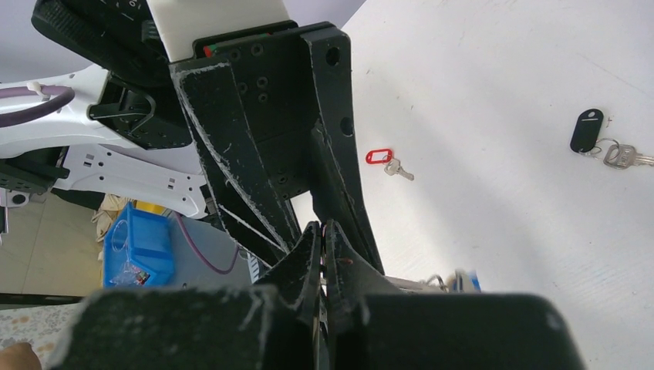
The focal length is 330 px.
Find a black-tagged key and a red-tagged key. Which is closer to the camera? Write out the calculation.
Black-tagged key: at (591, 119), depth ≈ 34.0 cm
Red-tagged key: at (385, 157), depth ≈ 50.5 cm
Compare the depths: 34.0 < 50.5
Closer: black-tagged key
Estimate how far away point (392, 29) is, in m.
0.58
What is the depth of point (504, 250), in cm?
36.1
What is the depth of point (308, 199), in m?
0.59
